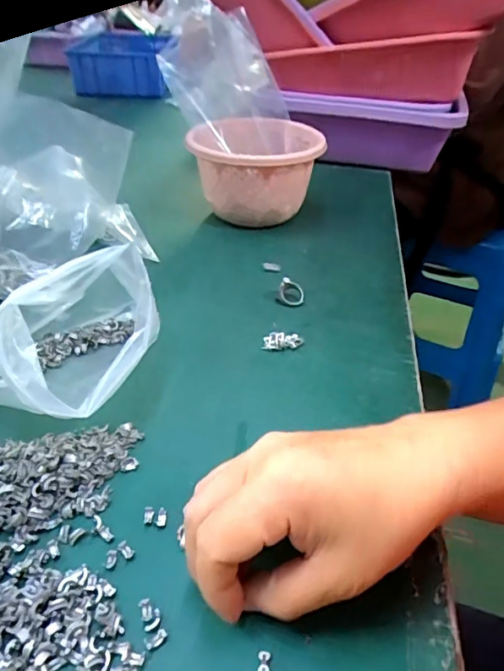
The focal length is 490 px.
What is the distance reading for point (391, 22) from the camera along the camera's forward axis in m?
0.531

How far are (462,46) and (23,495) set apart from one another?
2.052ft

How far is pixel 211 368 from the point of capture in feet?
1.213

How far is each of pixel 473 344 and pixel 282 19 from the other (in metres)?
0.897

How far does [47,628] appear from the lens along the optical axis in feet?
0.711

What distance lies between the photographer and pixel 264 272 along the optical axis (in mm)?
477

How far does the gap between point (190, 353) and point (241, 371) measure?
0.146ft

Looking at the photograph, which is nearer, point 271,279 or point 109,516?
point 109,516

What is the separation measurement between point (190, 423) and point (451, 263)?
3.223ft

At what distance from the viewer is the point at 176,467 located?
11.52 inches

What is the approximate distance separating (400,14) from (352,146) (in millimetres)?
195

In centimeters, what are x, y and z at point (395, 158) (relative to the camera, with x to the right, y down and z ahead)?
(19.9, -24.6, 68.3)

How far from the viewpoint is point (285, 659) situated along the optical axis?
21.2 cm

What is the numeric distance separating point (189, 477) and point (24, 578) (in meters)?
0.095

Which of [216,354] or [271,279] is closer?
[216,354]

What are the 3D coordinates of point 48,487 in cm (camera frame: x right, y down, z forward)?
(-11.1, 8.3, 26.8)

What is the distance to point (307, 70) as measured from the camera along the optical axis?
656mm

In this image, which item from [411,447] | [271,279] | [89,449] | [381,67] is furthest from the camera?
[381,67]

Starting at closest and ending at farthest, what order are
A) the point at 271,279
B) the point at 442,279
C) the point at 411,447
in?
the point at 411,447 → the point at 271,279 → the point at 442,279

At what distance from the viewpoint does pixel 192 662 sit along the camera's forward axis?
0.686 feet

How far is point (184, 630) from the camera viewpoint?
8.62 inches

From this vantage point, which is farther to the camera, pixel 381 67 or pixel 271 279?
pixel 381 67

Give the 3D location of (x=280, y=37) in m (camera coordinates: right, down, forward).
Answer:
(0.039, -0.411, 0.678)
